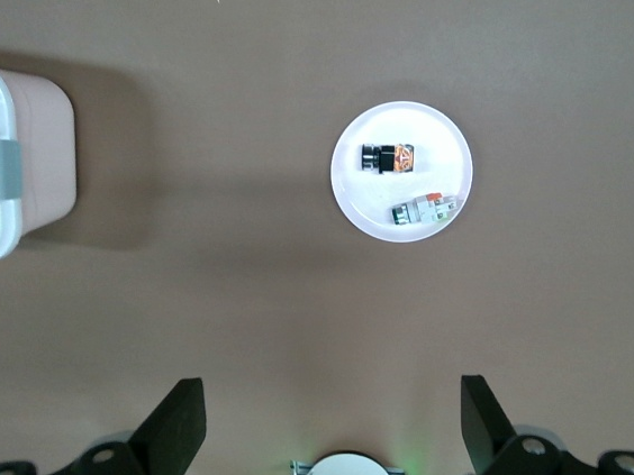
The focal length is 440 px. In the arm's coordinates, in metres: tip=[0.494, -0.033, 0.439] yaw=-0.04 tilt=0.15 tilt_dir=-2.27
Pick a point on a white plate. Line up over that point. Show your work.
White plate: pixel (367, 195)
Spot straight below the gripper: (380, 194)
Gap right in the image ≈ -0.019 m
Gap up in the image ≈ -0.002 m
Image right, in the arm's axes = (cos(yaw), sin(yaw)) = (cos(-0.04), sin(-0.04)) = (0.999, -0.040)
Image up, in the arm's axes = (-sin(yaw), cos(yaw)) = (0.040, 0.999)
Move = gap right × image right + gap up × image up = -0.019 × (0.999, -0.040) + (-0.002) × (0.040, 0.999) = (-0.019, -0.001) m
Goal = tip + move = (0.494, -0.033) + (-0.019, -0.001) = (0.475, -0.034) m
Distance to move = √((-0.019)² + (-0.001)²) = 0.019 m
Lined up to begin with (within 0.02 m)? 0.019 < 0.02, so yes
